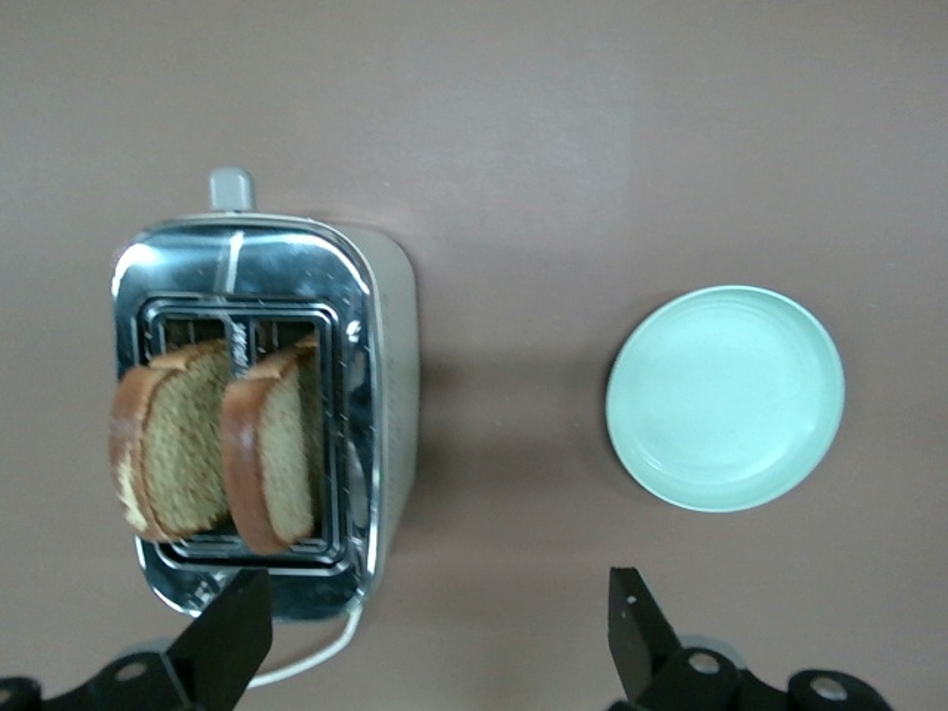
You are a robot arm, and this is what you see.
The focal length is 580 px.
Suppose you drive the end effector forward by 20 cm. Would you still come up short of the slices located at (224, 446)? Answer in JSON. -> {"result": false}
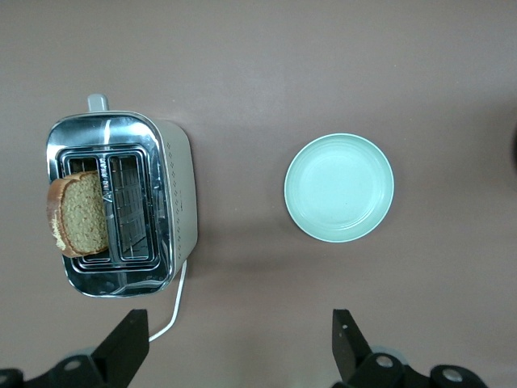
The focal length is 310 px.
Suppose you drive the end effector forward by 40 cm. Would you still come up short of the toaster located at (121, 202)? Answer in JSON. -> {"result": false}
